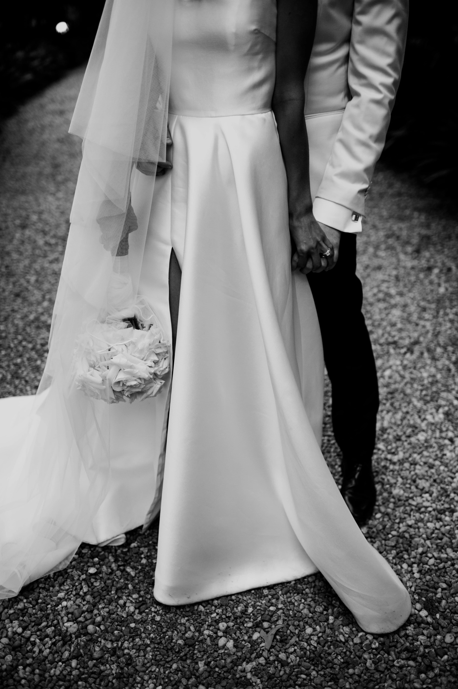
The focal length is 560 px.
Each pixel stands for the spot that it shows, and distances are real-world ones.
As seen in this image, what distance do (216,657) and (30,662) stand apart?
58cm

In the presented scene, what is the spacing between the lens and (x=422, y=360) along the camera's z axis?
3316 mm

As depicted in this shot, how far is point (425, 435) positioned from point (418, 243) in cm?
256

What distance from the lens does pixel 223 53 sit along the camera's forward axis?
5.18ft

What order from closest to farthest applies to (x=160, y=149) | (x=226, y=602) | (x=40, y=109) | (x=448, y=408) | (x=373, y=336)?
(x=160, y=149), (x=226, y=602), (x=448, y=408), (x=373, y=336), (x=40, y=109)

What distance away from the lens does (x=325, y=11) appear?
1.61 meters

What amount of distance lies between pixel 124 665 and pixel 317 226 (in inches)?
59.2

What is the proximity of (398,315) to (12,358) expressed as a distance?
2526mm

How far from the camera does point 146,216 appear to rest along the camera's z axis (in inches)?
69.9

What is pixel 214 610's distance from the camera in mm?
1905

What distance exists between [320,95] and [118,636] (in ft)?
6.09

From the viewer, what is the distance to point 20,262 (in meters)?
4.61

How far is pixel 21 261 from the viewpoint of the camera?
182 inches

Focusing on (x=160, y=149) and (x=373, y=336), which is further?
(x=373, y=336)

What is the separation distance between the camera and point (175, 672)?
1.72 m

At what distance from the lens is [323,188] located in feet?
5.90

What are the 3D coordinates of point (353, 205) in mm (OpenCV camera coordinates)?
(400, -447, 1794)

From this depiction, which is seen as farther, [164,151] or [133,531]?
[133,531]

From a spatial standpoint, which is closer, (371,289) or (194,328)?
(194,328)

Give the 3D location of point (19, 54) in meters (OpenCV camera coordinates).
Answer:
(-3.54, -4.89, 9.43)

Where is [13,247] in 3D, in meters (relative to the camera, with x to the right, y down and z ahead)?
(-1.88, -0.85, 4.86)

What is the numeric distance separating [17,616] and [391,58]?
2136 mm

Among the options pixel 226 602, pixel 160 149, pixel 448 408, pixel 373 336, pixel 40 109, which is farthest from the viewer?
pixel 40 109
